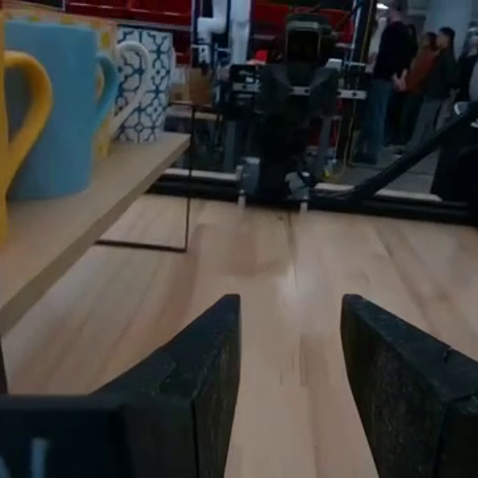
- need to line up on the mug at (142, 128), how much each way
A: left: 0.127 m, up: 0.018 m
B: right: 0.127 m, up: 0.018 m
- A: left: 0.127 m, up: 0.018 m
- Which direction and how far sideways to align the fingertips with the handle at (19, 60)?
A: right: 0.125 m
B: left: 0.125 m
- B: left: 0.125 m
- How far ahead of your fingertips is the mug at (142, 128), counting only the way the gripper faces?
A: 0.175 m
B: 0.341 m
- B: 0.341 m
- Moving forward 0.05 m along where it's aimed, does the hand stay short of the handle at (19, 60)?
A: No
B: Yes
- B: Yes
